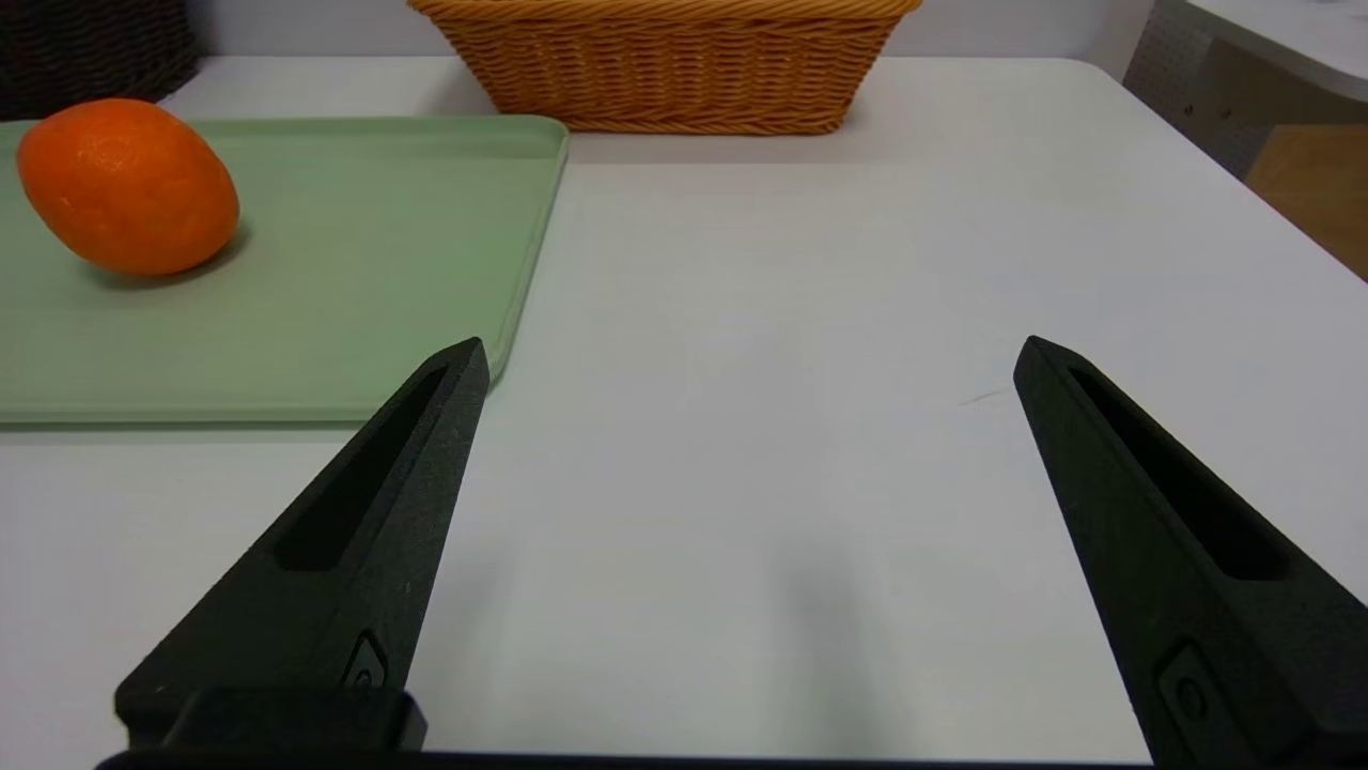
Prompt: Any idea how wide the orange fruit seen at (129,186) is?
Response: About 7.2 cm.

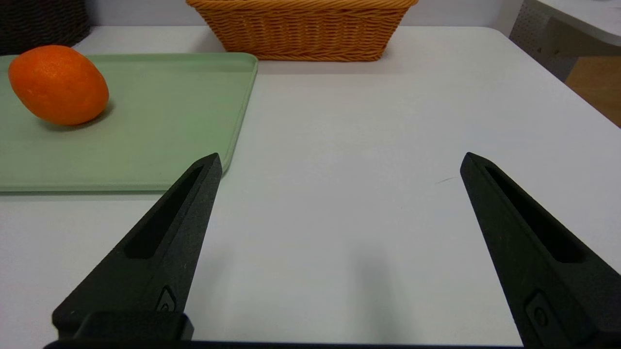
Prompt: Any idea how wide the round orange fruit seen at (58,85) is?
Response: About 7.2 cm.

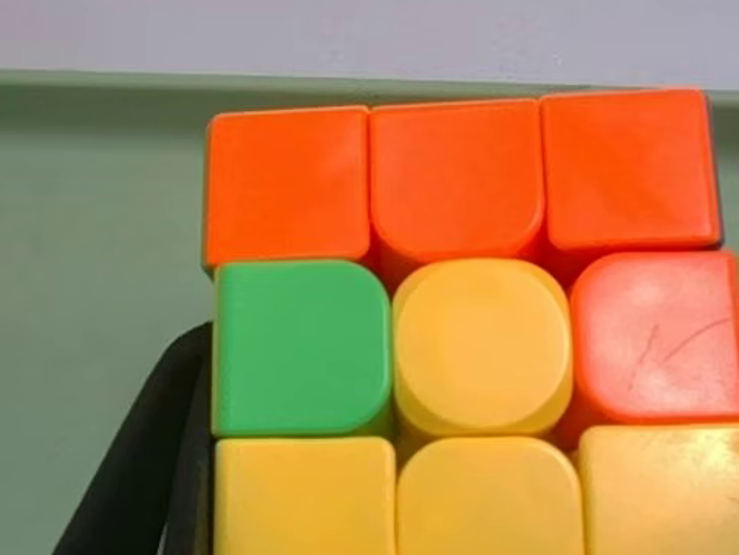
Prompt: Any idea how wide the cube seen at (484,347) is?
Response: About 1.9 cm.

